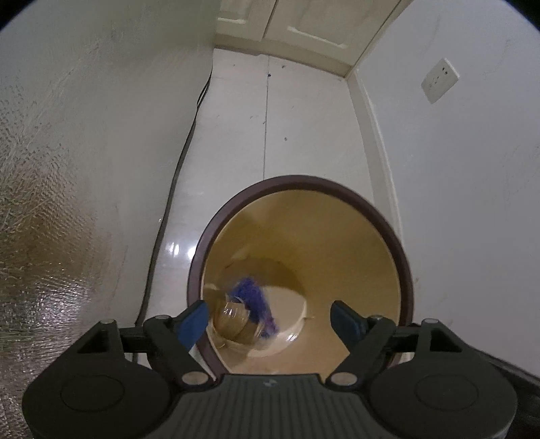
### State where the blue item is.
In the round bin

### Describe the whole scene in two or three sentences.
A round, cream-lined bin with a dark brown rim stands on a pale floor, with a few items at the bottom, including something blue. A shiny textured grey surface is on the left, and a white wall with an outlet plate is on the right. Black gripper fingers reach in from the bottom edge, and a dark cable runs along the floor.

### Compare the depth of the spot at column 171, row 80 and the spot at column 301, row 50; which is closer to the camera? Reply in plain English.
Looks like the spot at column 171, row 80.

### Please tell me the depth of the bin @ column 388, row 233 as seen from the camera. Use centimeters. Reply in plain English.
It's roughly 29 cm from the lens.

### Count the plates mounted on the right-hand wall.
There is one plate on the wall.

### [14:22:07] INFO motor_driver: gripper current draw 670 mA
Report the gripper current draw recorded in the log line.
The gripper current draw is 670 mA.

